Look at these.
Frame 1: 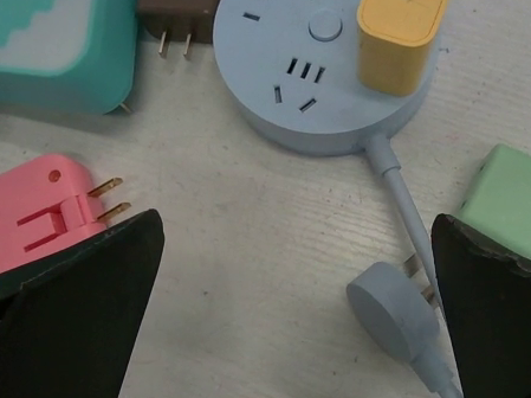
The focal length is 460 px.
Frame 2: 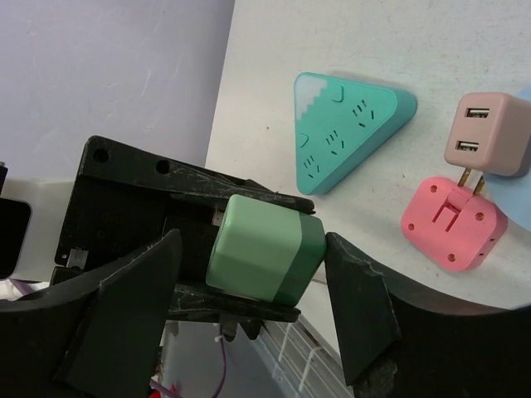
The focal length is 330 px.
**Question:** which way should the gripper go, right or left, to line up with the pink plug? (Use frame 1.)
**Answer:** left

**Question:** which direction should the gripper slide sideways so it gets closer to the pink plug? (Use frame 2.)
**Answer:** right

